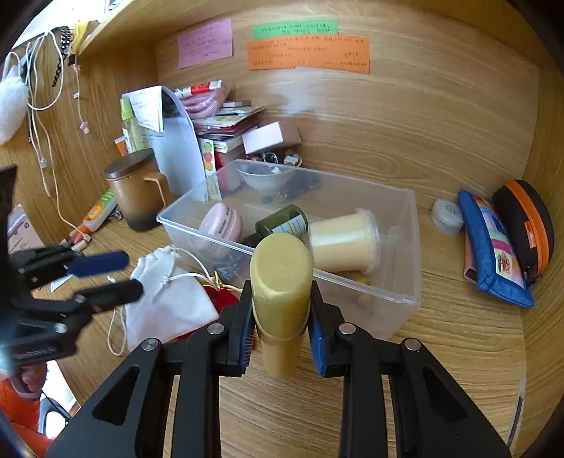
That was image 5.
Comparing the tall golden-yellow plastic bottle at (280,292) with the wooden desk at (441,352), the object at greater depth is the wooden desk.
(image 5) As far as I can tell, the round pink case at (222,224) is 222 millimeters from the camera.
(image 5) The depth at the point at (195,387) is 49 millimeters.
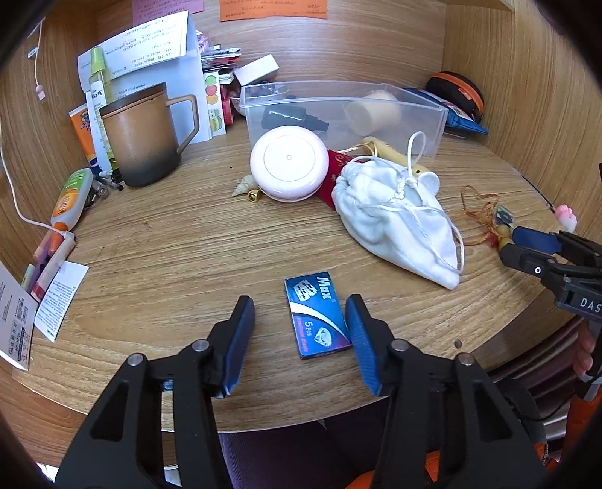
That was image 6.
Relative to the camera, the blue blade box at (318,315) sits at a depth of 117 millimeters.
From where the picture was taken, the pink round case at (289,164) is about 167 millimeters away.
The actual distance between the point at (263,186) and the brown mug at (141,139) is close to 163 millimeters.
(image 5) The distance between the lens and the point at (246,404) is 137 millimeters.
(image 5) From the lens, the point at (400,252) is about 210 millimeters away.
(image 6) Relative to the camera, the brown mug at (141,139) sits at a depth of 190 millimeters.
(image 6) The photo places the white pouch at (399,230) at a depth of 130 millimeters.
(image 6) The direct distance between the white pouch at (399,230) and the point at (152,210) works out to 221 millimeters.
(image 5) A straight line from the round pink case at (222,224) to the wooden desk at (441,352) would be 267 millimeters long.
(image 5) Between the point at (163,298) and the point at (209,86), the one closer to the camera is the point at (163,298).
